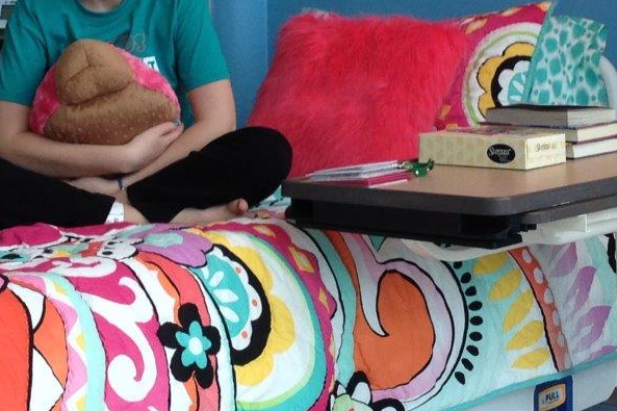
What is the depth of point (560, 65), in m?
2.79
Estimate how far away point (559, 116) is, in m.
2.20
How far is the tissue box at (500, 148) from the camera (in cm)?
203.9
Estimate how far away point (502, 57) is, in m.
2.76
